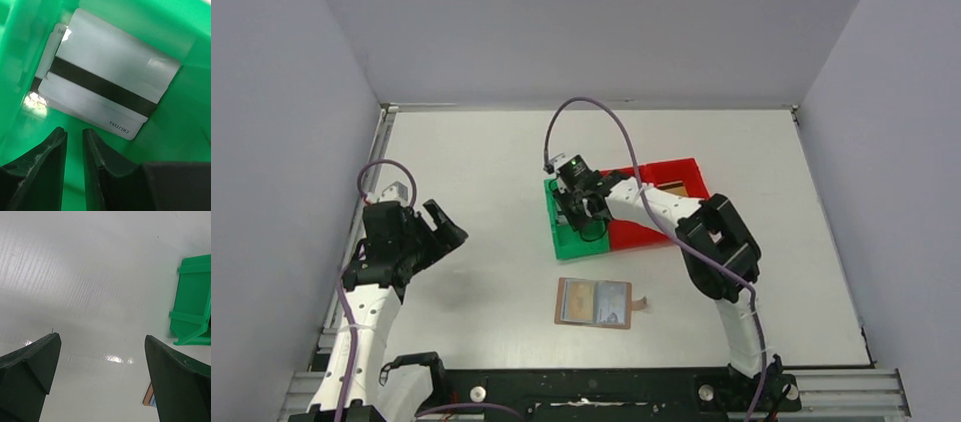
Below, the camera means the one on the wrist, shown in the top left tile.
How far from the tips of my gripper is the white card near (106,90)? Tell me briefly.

The distance separating the white card near (106,90) from the fingertips is 39 mm.

